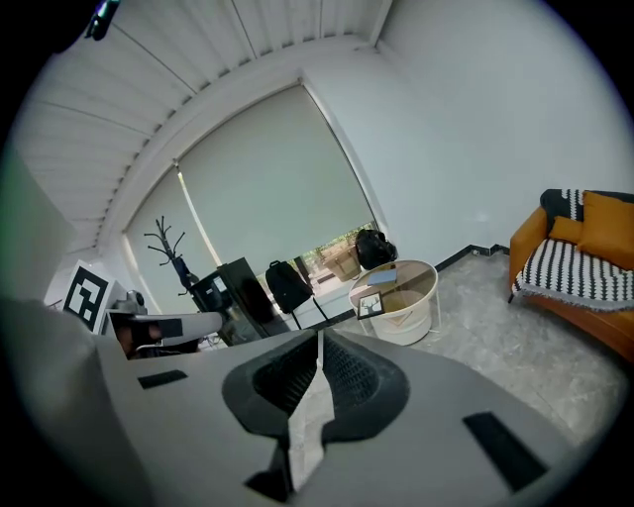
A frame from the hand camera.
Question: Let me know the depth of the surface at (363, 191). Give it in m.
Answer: Approx. 1.50 meters

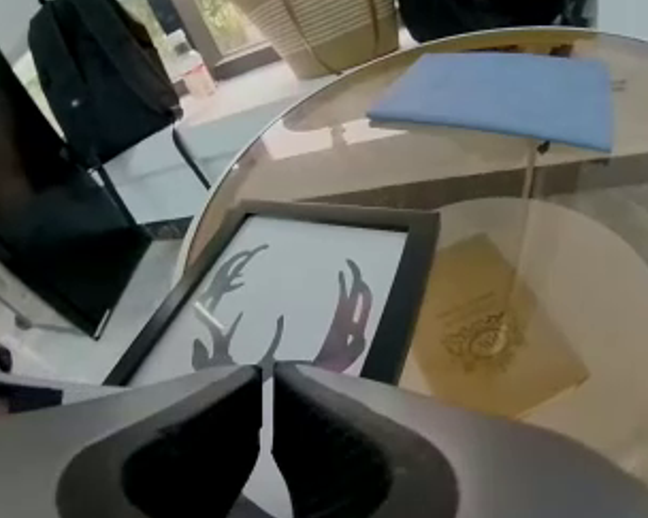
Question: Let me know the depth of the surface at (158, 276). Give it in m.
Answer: Approx. 1.02 meters

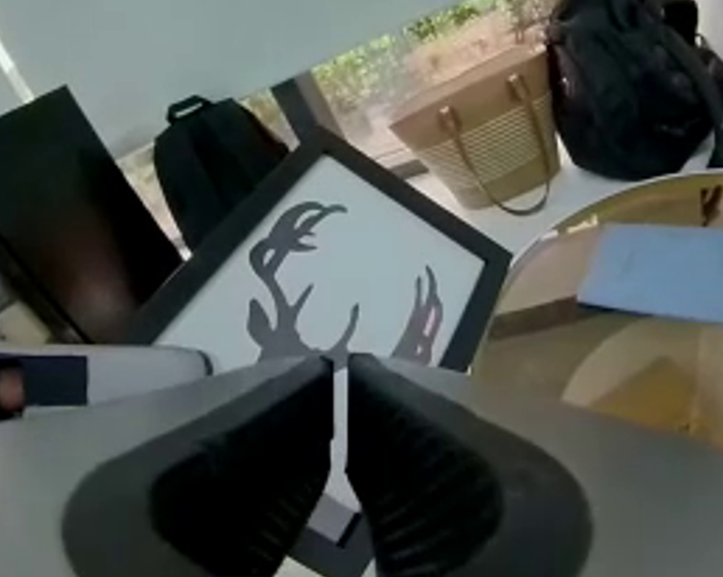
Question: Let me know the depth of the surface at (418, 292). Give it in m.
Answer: Approx. 0.26 meters

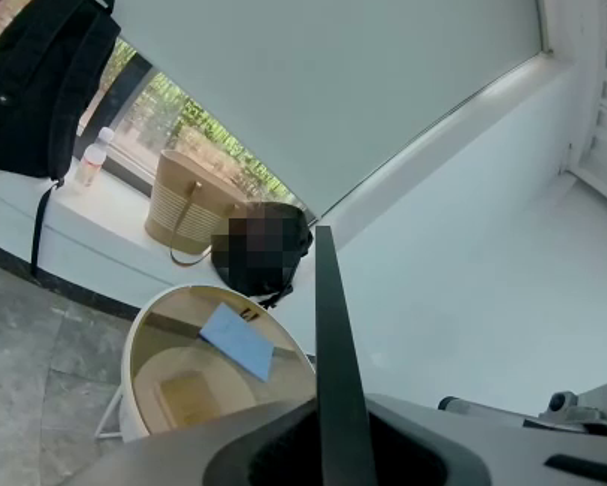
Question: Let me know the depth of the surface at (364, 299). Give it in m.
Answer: Approx. 1.30 meters

